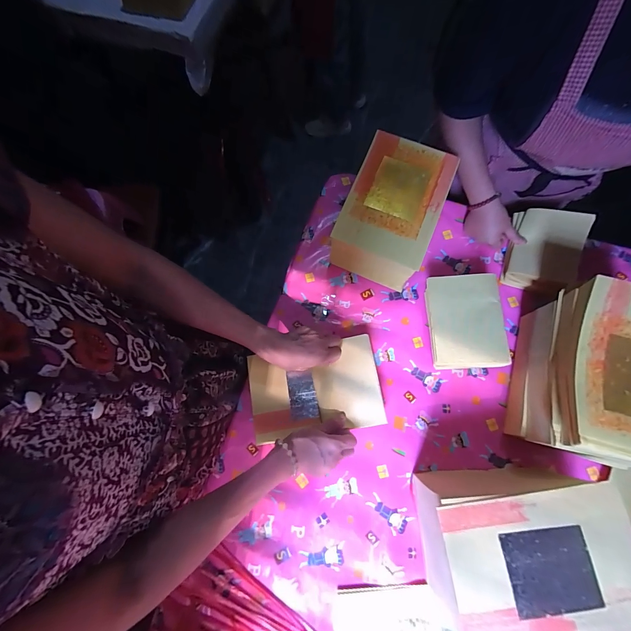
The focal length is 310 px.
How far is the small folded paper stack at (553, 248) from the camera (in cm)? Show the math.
Edge pixels: (501, 282), (594, 215)
True size ≈ 22.6 cm
Size in the image = √((594 - 501)² + (282 - 215)²) = 115 px
Distance = focal length × true size / size in the image = 310 × 22.6 / 115 = 60.9 cm
